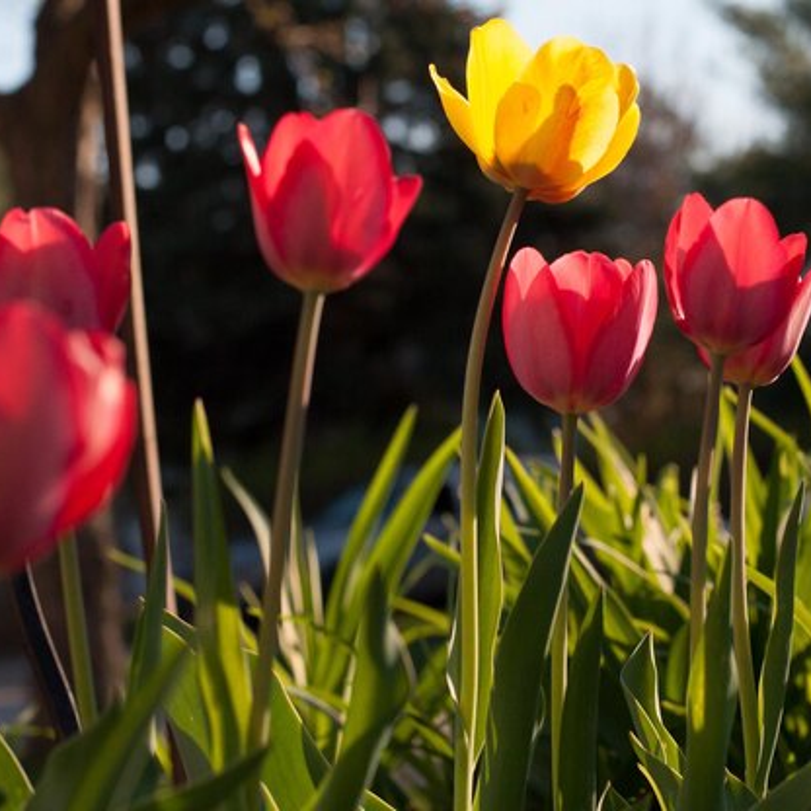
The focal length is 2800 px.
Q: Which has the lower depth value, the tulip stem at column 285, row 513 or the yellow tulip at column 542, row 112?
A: The tulip stem.
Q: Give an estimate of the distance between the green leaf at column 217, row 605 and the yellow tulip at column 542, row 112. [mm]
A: Approx. 241 mm.
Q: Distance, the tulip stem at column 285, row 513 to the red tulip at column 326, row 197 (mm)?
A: Approx. 104 mm.
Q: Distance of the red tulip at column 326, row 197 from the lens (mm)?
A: Approx. 880 mm.
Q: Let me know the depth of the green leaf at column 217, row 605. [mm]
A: Approx. 946 mm.
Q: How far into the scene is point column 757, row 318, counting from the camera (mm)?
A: Approx. 1043 mm.
